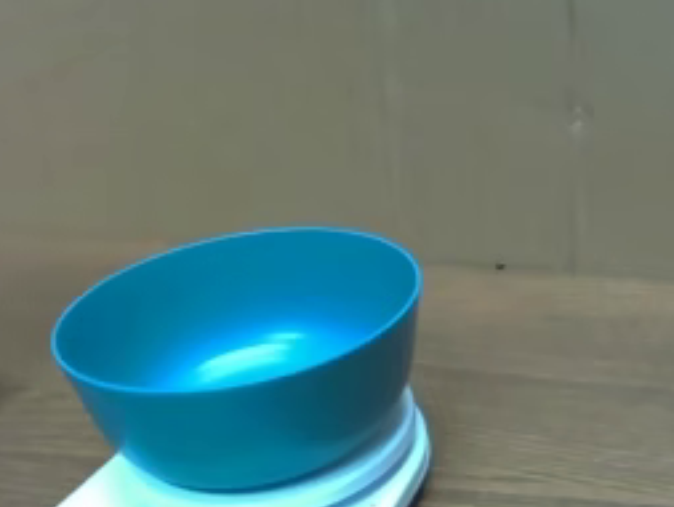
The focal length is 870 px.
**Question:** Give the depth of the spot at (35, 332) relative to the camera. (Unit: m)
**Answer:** That's 0.664 meters.

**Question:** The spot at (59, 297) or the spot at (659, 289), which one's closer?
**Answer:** I'd say the spot at (659, 289).

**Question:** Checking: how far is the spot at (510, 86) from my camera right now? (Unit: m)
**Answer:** Somewhere near 0.612 meters.

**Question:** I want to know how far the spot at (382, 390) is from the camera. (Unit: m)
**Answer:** Approximately 0.367 meters.

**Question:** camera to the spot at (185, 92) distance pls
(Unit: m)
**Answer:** Estimated at 0.750 meters.

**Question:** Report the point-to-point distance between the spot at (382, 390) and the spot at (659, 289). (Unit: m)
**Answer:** Best guess: 0.305 meters.

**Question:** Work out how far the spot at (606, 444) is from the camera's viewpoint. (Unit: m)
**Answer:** 0.432 meters from the camera.

